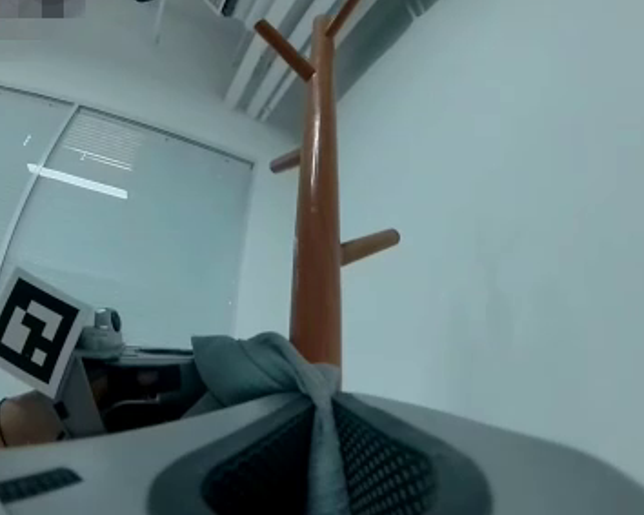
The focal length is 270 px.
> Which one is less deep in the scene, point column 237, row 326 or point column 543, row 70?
point column 543, row 70
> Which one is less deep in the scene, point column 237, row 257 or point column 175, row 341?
point column 175, row 341
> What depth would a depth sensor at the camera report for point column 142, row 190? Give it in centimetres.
114.5
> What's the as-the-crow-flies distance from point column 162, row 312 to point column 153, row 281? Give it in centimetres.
14.1
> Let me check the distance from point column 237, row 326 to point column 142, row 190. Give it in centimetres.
78.0
